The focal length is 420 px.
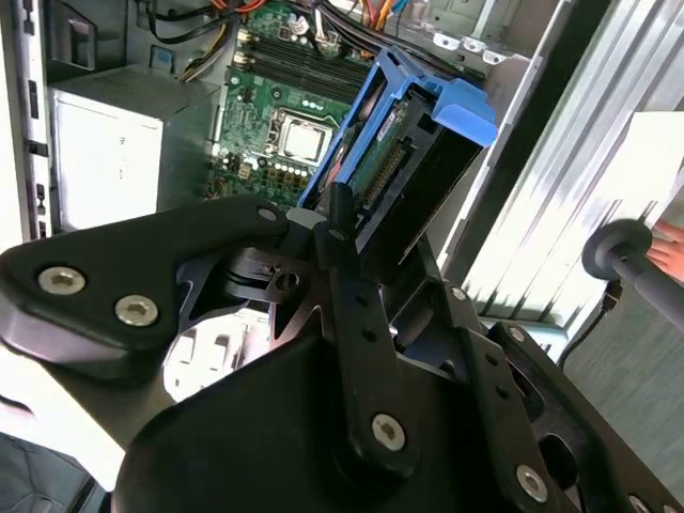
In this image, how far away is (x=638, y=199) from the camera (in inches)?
19.13

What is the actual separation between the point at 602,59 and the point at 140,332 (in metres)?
0.498

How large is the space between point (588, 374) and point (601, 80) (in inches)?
68.27

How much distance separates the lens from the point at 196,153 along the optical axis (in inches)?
16.31

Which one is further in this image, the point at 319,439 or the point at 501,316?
the point at 501,316

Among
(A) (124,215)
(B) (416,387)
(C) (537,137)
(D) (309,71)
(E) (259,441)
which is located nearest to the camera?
(E) (259,441)

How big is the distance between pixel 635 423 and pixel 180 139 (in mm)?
2349

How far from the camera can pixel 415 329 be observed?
12.6 cm

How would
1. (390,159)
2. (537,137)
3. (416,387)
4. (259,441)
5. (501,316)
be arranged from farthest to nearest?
(501,316)
(537,137)
(390,159)
(416,387)
(259,441)

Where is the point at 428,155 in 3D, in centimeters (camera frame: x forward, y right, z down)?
(12.8, 2.6, -3.0)

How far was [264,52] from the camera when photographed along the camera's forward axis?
1.327ft

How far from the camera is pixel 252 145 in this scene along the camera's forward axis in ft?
1.495

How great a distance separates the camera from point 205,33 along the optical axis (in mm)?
408

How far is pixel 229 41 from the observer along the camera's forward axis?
1.330ft

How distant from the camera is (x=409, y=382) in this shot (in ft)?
0.282

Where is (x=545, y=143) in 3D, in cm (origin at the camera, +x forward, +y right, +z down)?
(45.8, 22.3, -12.0)

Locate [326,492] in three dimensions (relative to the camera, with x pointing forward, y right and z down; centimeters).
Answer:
(6.0, -0.2, 3.4)

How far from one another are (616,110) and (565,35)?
0.235m

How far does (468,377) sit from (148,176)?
309 mm

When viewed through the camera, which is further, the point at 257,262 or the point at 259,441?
the point at 257,262

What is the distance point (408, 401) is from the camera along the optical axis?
0.073 meters
